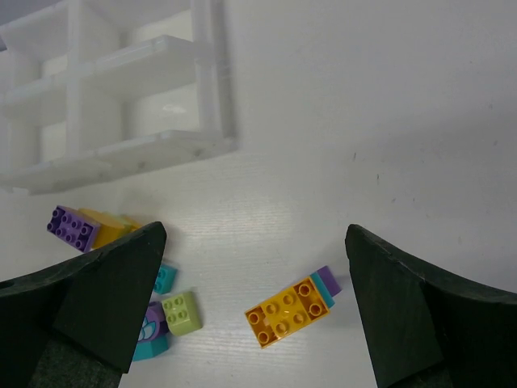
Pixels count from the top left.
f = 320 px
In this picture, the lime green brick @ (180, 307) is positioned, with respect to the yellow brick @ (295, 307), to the left.
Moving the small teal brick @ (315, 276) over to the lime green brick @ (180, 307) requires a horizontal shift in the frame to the left.
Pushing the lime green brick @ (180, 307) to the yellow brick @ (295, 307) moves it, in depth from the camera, closer
